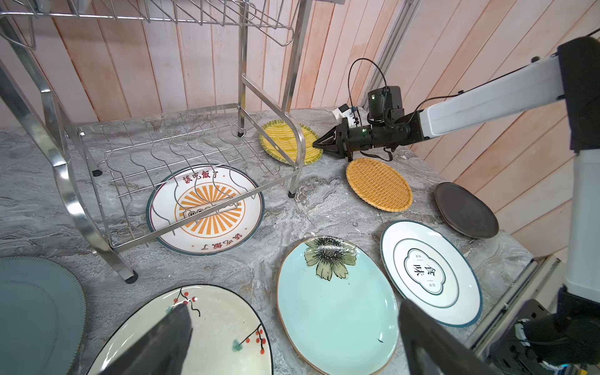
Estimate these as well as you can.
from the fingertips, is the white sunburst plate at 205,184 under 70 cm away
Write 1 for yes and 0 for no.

1

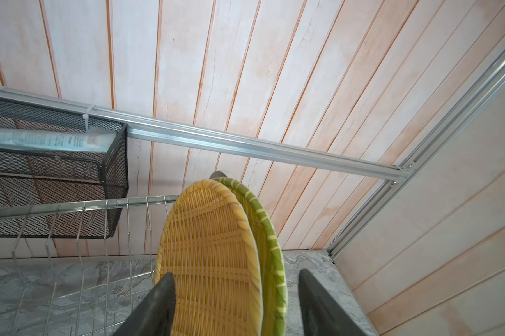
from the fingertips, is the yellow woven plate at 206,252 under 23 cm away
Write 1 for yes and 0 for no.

1

